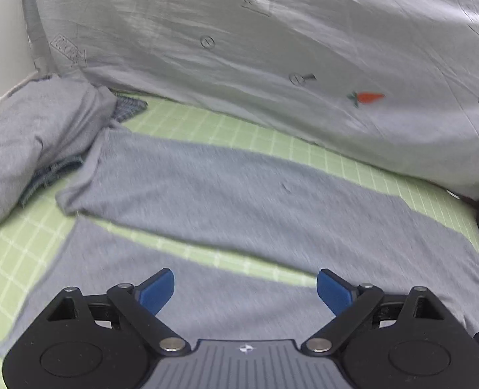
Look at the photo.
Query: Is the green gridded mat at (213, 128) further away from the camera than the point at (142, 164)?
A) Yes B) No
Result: A) Yes
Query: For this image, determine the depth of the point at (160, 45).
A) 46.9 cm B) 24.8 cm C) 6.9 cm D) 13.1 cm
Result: A) 46.9 cm
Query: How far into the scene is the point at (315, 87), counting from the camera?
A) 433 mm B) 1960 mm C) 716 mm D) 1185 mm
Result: A) 433 mm
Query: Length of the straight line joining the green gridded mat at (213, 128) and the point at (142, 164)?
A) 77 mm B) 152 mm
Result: B) 152 mm
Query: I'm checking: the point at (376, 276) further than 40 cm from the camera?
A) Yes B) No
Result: B) No
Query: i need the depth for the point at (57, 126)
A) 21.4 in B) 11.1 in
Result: B) 11.1 in
